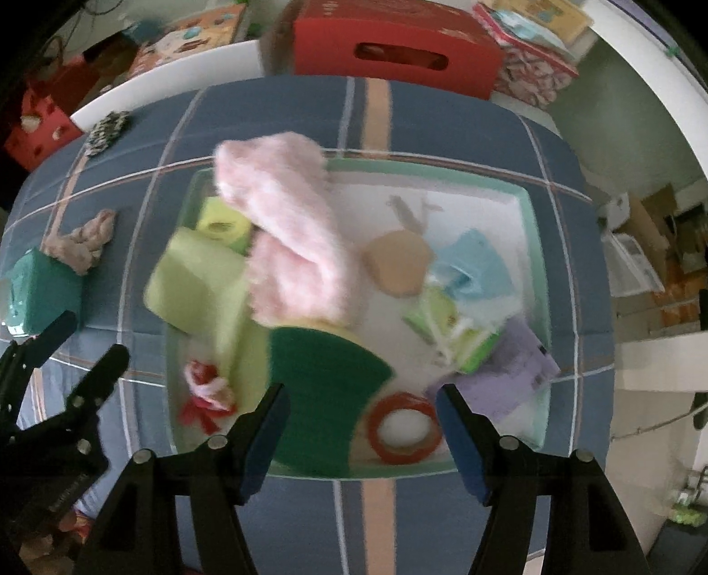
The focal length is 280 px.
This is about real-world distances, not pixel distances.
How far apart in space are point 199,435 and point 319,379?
0.398ft

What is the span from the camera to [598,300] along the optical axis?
0.739ft

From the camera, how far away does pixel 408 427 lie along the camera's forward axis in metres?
0.190

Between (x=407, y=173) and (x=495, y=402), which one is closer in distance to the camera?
(x=495, y=402)

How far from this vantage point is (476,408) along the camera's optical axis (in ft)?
0.574

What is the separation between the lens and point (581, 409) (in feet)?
0.639

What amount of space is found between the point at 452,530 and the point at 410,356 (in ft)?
0.584

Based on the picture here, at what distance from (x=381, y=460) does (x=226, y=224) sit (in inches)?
8.27

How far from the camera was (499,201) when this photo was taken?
0.773 ft

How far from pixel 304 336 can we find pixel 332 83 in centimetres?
30.8

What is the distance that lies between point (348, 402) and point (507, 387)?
0.116 meters

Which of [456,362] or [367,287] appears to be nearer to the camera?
[456,362]

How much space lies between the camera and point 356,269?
0.170m

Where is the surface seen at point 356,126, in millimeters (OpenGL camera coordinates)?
(1, 167, -253)

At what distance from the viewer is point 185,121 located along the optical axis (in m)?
0.248

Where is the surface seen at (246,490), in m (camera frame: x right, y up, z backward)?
(-0.031, -0.056, -0.058)

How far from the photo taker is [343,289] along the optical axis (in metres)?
0.168

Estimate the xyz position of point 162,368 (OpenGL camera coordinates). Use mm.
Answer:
(-163, -64, -186)

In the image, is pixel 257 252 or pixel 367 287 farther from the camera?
pixel 367 287

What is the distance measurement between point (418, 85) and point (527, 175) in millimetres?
179

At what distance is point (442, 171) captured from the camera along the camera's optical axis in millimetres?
212
